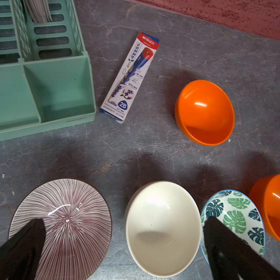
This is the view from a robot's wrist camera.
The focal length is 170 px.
Query: Tell me the horizontal and vertical moves to align the end effector with the pencil box at 130,74. Measure in mm. Just the number. Count right and up as positive.
Result: [+14, +36]
Query: In gripper-forward terms, how far away is the pencil box at 130,74 from the tips, in mm? Just the number.
Result: 266
